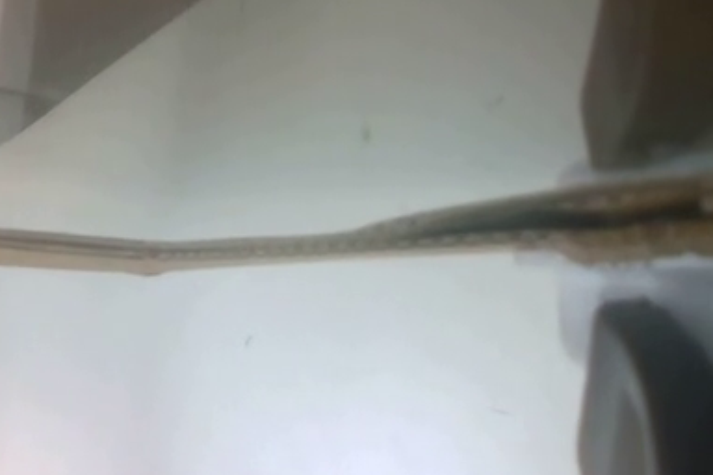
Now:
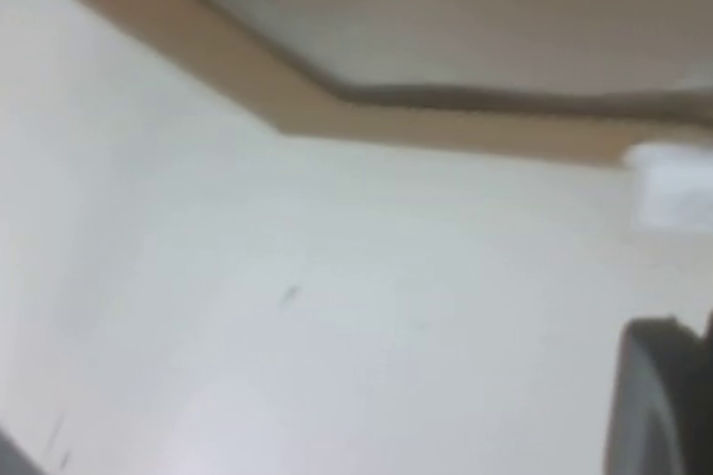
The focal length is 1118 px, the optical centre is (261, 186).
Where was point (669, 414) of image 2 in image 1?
on the gripper
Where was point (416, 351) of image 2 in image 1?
out of view
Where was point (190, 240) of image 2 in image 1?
out of view
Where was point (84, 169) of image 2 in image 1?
[100, 434]
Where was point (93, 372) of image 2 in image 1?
out of view
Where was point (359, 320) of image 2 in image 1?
out of view
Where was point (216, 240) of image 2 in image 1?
out of view
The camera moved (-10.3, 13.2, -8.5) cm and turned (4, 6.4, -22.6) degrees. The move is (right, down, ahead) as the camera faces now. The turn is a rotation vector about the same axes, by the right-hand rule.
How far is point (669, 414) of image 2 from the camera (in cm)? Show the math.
Match in image 1: it moves with the camera, so can't triangulate
Depth ≈ 9.4 cm
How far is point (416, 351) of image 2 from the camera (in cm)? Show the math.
Match in image 1: out of view, so can't triangulate
Depth ≈ 43.9 cm
